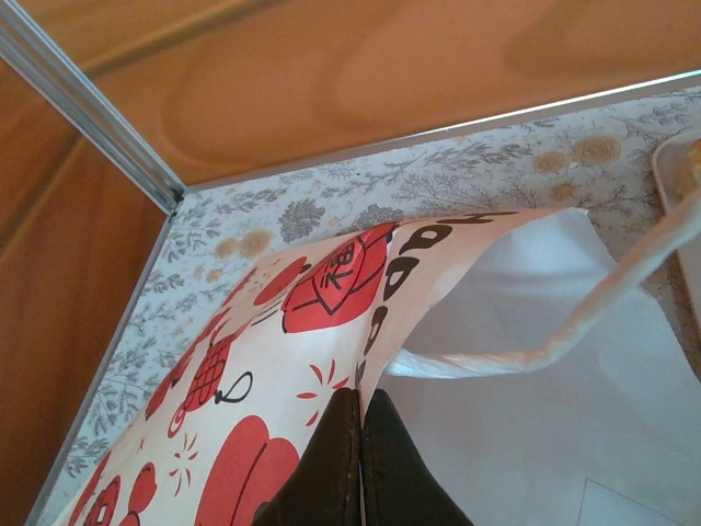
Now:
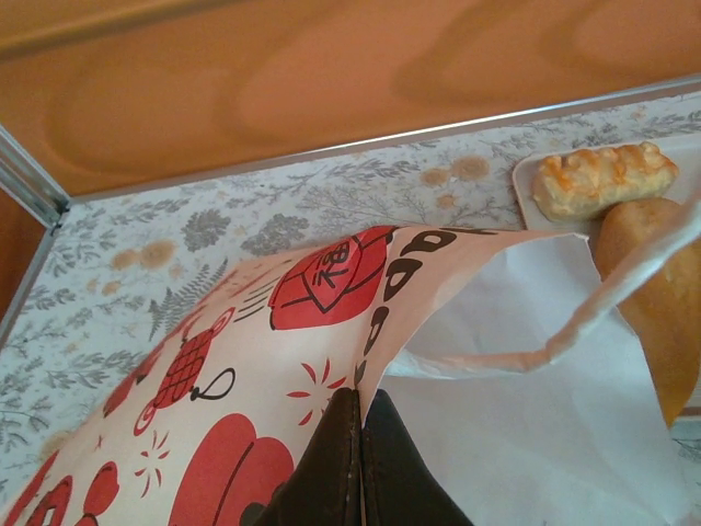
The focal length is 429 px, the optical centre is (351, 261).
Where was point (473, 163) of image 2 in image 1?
[600, 145]
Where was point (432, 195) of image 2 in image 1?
[546, 184]
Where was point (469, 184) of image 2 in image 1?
[593, 171]
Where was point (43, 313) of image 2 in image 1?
[158, 296]
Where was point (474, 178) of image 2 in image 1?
[601, 162]
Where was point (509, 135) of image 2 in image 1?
[651, 108]
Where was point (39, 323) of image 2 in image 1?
[155, 305]
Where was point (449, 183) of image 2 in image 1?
[568, 169]
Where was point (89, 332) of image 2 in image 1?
[193, 317]
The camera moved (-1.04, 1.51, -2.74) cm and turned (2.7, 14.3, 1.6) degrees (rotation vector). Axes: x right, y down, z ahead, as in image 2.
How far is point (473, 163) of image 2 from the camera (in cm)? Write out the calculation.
Same point in image 1: (600, 145)
Lens distortion: small
Without the rotation = (600, 145) rotated by (-2.7, -14.3, -1.6) degrees = (468, 172)
Disparity in y = 172 - 163 = 9 px, too small to triangulate
Estimated depth ≈ 46.6 cm
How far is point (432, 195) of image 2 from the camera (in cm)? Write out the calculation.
Same point in image 1: (546, 184)
Lens distortion: small
Without the rotation = (546, 184) rotated by (-2.7, -14.3, -1.6) degrees = (425, 206)
Disparity in y = 206 - 195 = 11 px
Pixels from centre = 206 - 261 = -55 px
Depth = (focal length * move down - pixels from centre * move ahead) / disparity = (429 * 1.51 - (-55) * (-2.74)) / 11 = (647.79 - 150.7) / 11 = 497.09 / 11 = 45.2 cm
